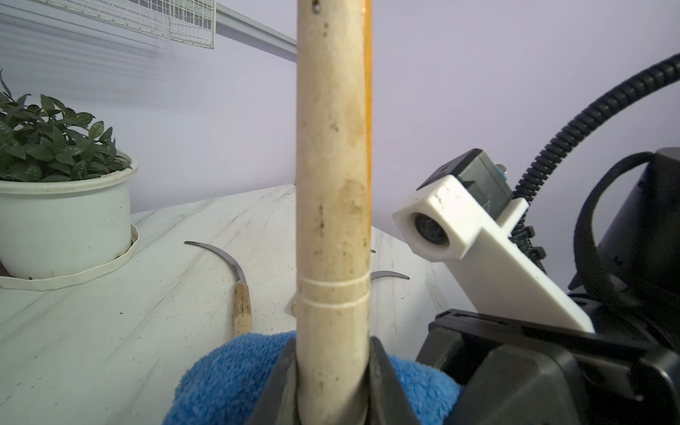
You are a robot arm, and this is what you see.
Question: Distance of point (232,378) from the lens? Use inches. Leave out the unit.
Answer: 3.1

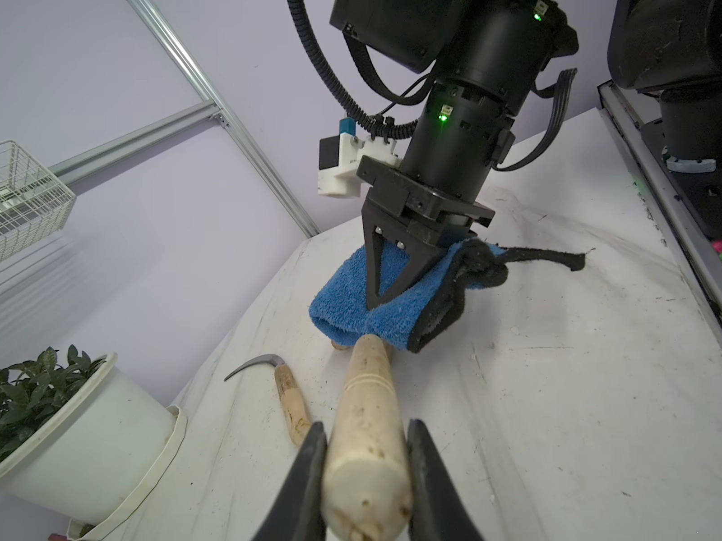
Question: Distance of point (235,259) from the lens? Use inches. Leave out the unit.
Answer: 29.5

